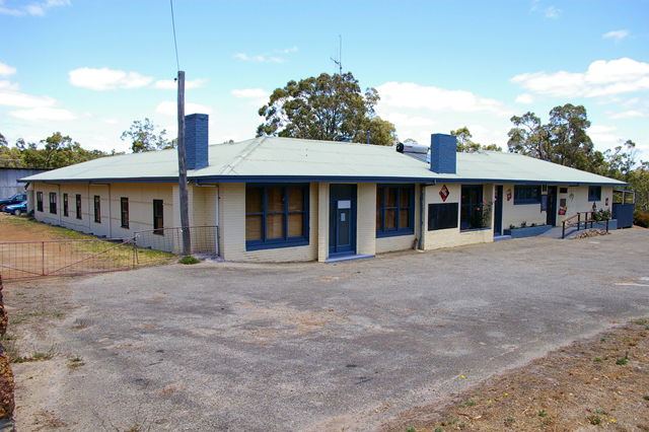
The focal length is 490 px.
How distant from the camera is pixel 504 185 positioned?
24609 mm

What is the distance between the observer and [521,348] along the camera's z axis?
777 centimetres

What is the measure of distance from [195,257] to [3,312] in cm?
933

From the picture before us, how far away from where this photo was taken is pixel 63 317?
8938mm

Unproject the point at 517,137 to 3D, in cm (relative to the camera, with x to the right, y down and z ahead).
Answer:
(2133, -868, 5400)

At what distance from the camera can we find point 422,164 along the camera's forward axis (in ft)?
73.4

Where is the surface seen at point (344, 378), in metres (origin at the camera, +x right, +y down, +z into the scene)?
(0.26, 2.13, 6.39)

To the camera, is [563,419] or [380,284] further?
[380,284]

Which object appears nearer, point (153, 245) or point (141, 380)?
point (141, 380)

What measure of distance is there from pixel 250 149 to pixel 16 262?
857 cm

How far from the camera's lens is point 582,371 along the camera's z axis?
6617 mm

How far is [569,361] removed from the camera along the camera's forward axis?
7078 mm

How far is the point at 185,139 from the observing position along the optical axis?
1593 cm

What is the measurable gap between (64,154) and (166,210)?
45.1 m

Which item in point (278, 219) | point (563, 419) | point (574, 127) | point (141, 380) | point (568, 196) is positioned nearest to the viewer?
point (563, 419)

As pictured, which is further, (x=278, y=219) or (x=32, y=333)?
(x=278, y=219)

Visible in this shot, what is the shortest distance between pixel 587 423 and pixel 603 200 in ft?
106

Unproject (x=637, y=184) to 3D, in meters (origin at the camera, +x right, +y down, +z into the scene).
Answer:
(29.10, -2.97, 45.50)

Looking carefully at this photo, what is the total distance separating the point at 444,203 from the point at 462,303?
10.8 m

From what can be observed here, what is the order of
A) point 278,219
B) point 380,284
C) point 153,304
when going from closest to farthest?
point 153,304
point 380,284
point 278,219

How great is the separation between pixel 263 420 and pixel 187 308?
16.5ft

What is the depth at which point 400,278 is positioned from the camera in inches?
540

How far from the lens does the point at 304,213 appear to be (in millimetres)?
16781
